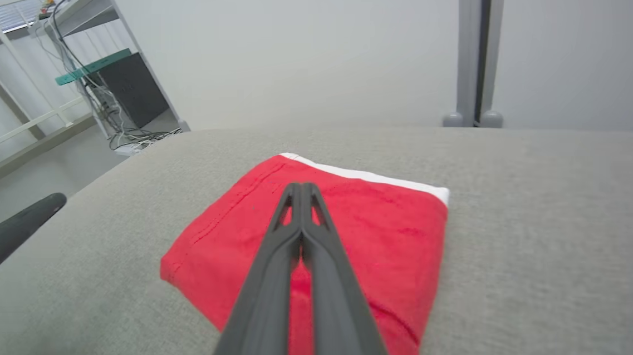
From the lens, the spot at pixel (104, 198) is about 39.4 cm away.
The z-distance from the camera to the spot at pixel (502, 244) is 18.8 cm.
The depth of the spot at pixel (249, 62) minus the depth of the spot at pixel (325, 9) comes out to 16.7 cm.
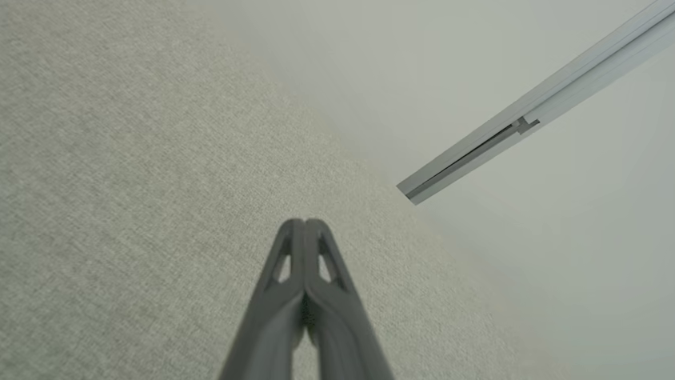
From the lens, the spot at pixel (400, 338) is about 26.9 cm away.
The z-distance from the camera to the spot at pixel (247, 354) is 6.4 cm.
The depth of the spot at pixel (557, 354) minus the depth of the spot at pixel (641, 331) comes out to -32.9 cm.
